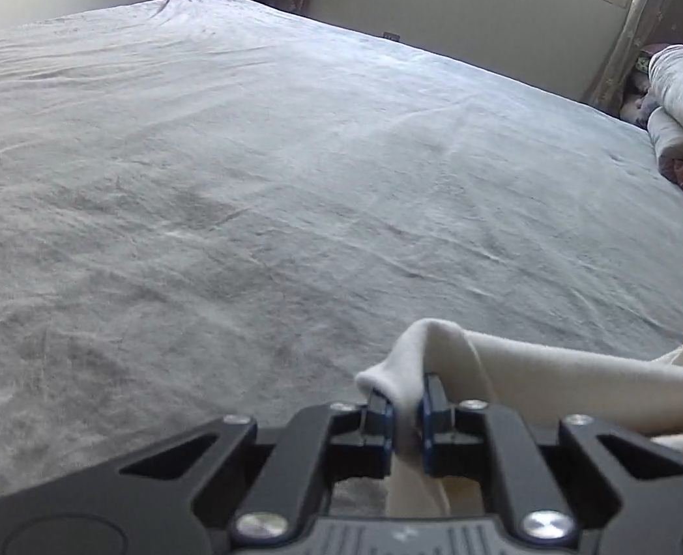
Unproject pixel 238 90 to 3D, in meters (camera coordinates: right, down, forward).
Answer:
(-0.147, -0.255, 0.631)

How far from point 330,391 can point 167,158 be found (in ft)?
0.946

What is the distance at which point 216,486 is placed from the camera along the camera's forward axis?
7.5 centimetres

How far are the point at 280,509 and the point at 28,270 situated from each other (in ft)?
0.926

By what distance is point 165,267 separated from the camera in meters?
0.302

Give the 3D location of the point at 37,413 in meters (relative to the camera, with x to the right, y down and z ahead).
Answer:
(-0.147, 0.064, 0.194)

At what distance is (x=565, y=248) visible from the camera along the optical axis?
0.439 metres

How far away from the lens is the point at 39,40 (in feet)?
2.464

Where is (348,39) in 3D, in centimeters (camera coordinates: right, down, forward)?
(0.6, -62.2, 117.3)

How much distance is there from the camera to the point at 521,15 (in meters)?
1.964

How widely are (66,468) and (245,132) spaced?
408 millimetres

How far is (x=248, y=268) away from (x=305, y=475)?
9.95 inches

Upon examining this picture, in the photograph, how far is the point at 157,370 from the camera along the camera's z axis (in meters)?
0.233

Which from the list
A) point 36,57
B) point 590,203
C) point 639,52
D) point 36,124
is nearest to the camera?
point 36,124

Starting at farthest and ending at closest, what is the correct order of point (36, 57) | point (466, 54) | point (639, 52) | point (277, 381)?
point (466, 54)
point (639, 52)
point (36, 57)
point (277, 381)

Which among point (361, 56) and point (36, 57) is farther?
point (361, 56)

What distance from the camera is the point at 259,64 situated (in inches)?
30.40

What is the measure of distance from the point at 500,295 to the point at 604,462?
289mm

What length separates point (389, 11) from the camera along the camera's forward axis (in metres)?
2.153

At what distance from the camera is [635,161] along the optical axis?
81.5 centimetres

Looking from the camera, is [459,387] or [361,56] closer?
[459,387]

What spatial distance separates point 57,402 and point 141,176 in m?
0.238

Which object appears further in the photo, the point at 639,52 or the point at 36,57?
the point at 639,52
